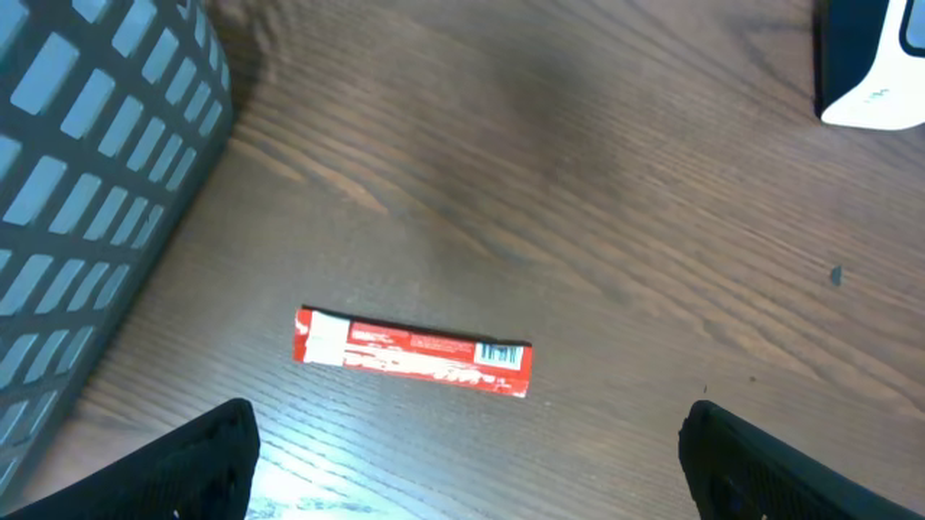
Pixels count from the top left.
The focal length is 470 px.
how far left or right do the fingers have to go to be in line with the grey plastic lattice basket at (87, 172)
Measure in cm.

left: 16.1

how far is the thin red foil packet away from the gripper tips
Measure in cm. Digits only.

22.5

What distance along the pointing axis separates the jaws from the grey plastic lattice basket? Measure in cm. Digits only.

12.3

